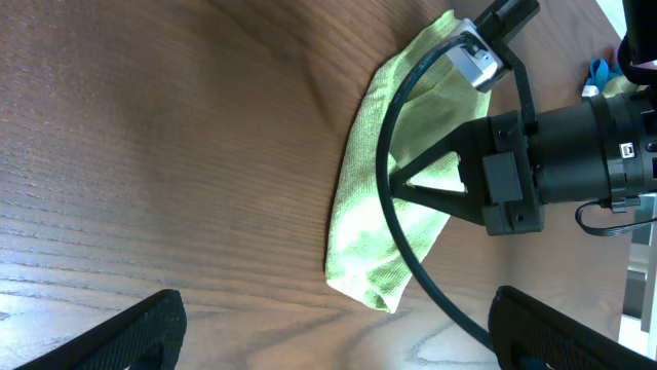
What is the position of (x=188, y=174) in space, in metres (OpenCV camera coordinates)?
(-0.091, -0.008, 0.210)

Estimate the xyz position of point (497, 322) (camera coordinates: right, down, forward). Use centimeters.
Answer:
(4.6, 3.7, 9.1)

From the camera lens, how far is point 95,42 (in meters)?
0.179

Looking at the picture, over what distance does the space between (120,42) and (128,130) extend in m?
0.048

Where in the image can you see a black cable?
(395, 236)

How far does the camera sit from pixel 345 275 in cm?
27.4

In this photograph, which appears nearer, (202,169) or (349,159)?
(202,169)

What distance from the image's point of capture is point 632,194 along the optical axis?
0.571 ft

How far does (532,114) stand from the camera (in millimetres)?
188

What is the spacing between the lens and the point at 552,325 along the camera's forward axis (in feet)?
0.227

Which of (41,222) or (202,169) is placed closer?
(41,222)

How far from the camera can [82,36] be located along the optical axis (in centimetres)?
17.5

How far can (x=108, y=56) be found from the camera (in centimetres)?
18.2

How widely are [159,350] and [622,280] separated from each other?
0.972m

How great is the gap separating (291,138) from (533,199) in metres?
0.162

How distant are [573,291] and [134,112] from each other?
2.312 feet

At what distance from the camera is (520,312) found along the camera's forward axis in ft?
0.262

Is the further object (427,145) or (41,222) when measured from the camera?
(427,145)
